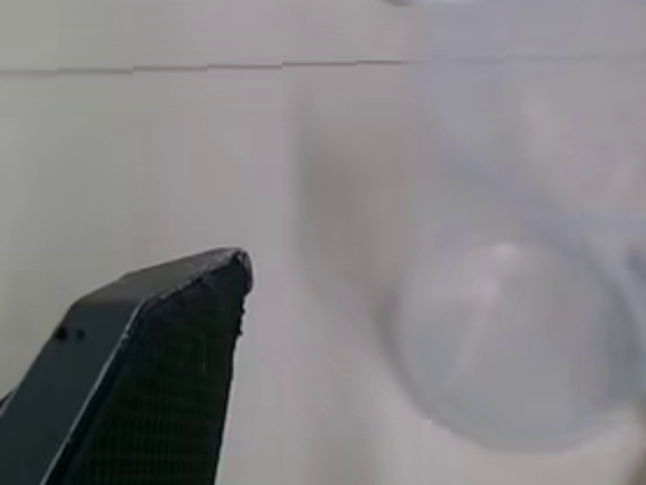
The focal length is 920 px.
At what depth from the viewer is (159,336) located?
78 millimetres

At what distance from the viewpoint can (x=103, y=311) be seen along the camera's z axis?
0.079m

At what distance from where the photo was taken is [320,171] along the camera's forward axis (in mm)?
352

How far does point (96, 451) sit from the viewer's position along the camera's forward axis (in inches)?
2.62

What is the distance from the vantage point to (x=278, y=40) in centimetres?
40.2

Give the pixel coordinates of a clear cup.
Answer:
(584, 222)

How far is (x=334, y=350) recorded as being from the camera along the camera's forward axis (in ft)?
0.976

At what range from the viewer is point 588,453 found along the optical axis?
0.894 ft

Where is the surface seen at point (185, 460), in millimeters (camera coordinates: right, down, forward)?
(-12, 19, 83)

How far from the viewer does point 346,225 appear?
33.4cm
